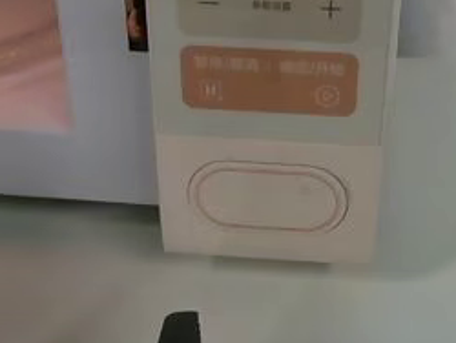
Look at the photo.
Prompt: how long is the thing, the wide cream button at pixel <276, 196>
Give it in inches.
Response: 2.3 inches

